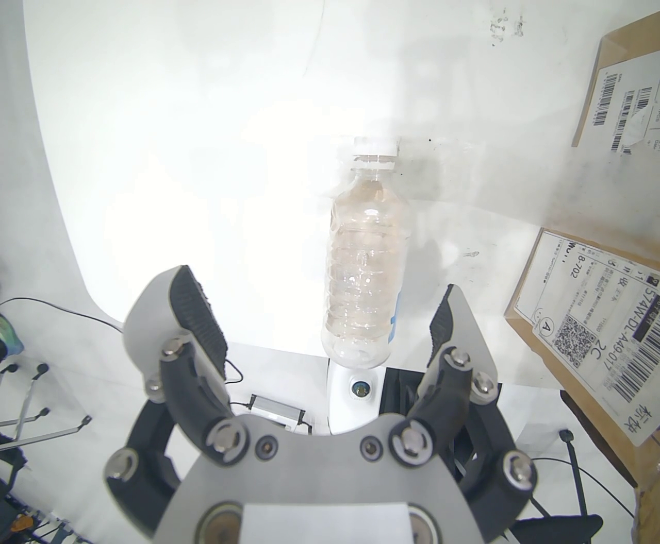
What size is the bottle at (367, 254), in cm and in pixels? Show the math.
Actual size ≈ 17.4 cm
Edges: (356, 368), (379, 139)
Size in pixels = sqrt((379 - 356)^2 + (368 - 139)^2) = 230 px
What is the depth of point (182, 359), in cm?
7.8
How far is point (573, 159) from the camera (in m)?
0.176
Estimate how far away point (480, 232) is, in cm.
21.1
